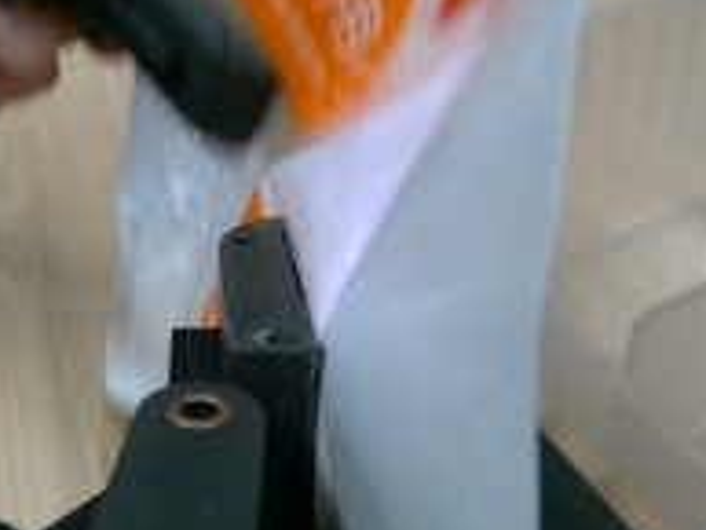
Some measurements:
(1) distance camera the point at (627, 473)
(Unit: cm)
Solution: About 23.8 centimetres.
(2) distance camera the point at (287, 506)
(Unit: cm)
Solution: About 8.2 centimetres.
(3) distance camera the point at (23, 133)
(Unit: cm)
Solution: About 41.7 centimetres.
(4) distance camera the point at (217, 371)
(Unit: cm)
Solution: About 9.6 centimetres.
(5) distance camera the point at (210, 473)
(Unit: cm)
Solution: About 6.2 centimetres.
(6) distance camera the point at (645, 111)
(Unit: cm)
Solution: About 29.7 centimetres.
